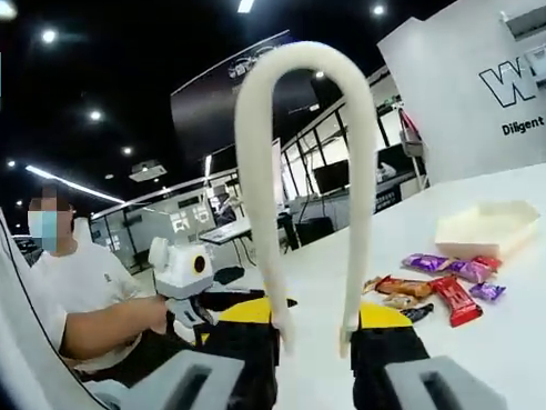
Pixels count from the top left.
Between pixel [206, 18] and pixel [236, 41], what's closest to the camera?
pixel [206, 18]
I'm trying to figure out if pixel [128, 229] or pixel [304, 328] is closer to the camera. Which?
pixel [304, 328]
From this vantage point, how far off is pixel [122, 213] in metres?
approx. 5.00 meters
Depth comparison between pixel [465, 103] and pixel [454, 285]: which is farther?
pixel [465, 103]
need distance pixel [128, 229] to pixel [236, 41]
Answer in metres.
approx. 4.88 meters
how far is pixel [465, 103] from pixel [206, 18] in real life
Answer in metres.
approx. 3.03 meters
I'm wondering how far pixel [122, 213] is from pixel [454, 285]. Answer in metres.
approx. 6.27 meters
